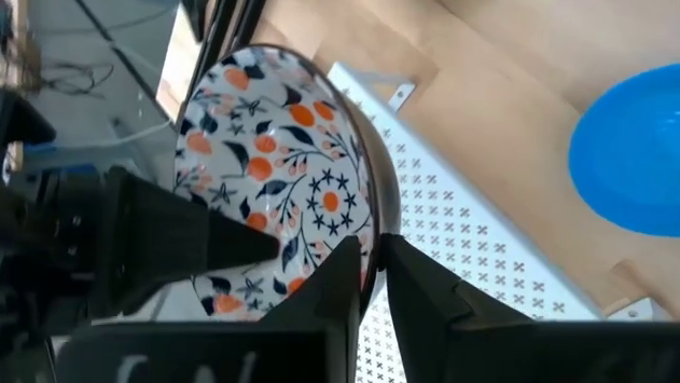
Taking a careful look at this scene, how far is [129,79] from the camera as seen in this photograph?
216.8 cm

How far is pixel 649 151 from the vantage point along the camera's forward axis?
0.897 ft

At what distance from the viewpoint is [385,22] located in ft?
1.267

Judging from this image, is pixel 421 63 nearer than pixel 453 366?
No

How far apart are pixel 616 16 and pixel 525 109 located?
9.2 cm

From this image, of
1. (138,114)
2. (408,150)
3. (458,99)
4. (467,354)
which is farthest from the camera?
(138,114)

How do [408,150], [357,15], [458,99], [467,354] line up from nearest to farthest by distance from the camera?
[467,354] → [408,150] → [458,99] → [357,15]

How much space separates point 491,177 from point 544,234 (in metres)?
0.073

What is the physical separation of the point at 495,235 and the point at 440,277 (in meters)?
0.172

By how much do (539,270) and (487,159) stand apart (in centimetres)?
16.0

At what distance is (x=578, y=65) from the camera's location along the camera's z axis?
0.961 ft

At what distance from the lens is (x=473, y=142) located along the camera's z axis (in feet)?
1.165

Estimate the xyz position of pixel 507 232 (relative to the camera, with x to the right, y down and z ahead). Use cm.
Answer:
(10.8, 2.6, 22.3)

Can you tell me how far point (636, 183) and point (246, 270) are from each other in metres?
0.313

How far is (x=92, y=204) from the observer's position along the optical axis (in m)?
0.142

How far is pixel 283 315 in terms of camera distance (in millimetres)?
60

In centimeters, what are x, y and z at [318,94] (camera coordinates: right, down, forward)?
(-0.9, -4.0, 14.3)

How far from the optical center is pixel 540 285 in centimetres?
21.7

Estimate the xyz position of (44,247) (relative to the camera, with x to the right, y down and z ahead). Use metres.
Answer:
(-0.110, 0.021, 0.130)

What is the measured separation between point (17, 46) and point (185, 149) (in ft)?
5.474

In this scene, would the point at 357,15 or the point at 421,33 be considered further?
the point at 357,15

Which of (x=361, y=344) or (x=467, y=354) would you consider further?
(x=361, y=344)

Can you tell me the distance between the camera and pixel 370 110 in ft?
0.863
